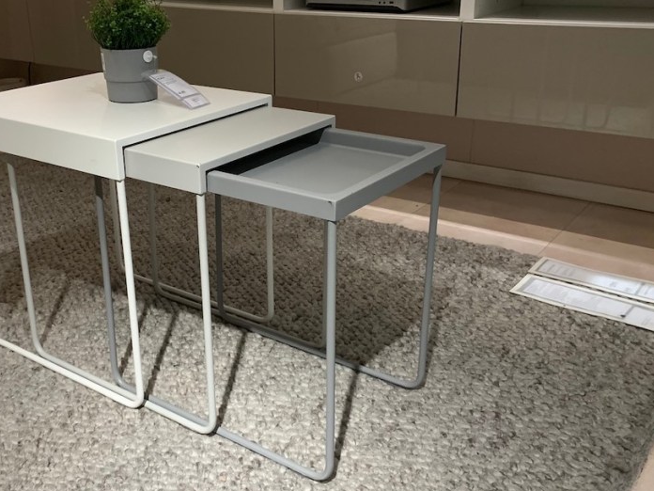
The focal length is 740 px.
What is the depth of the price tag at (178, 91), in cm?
151.5
